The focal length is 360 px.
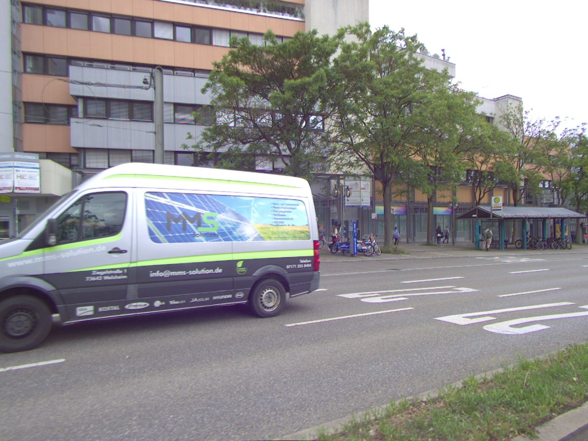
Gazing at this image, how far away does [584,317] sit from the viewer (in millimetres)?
6297

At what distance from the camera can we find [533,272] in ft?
44.1

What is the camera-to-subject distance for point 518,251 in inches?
1022

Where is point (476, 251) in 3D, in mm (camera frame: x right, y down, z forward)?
(12106, 1949, 24171)

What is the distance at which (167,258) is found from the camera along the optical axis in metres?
5.57

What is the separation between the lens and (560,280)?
36.4ft

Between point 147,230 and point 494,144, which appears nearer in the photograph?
point 147,230

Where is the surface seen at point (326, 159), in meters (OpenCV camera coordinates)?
(2.46, -4.50, 27.75)

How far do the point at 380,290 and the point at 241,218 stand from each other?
4.66 metres

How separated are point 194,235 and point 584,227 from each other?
192ft

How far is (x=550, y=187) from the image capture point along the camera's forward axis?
148ft

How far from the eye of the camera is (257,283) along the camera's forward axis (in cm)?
636

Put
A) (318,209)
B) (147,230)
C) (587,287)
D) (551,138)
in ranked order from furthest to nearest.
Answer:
(551,138)
(587,287)
(318,209)
(147,230)

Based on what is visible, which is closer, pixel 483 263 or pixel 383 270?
pixel 383 270

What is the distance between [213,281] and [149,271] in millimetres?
1006

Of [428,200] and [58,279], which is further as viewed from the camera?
[428,200]

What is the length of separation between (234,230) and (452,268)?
11677 millimetres

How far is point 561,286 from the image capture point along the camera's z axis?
9.99 metres

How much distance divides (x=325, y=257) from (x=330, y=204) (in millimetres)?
1045

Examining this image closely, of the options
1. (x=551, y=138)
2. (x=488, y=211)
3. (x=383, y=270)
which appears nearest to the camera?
(x=383, y=270)

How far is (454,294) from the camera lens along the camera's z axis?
8.59 metres

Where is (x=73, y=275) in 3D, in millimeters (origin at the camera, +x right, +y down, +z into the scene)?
(-3012, 718, 4900)

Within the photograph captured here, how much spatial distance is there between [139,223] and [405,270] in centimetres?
1089
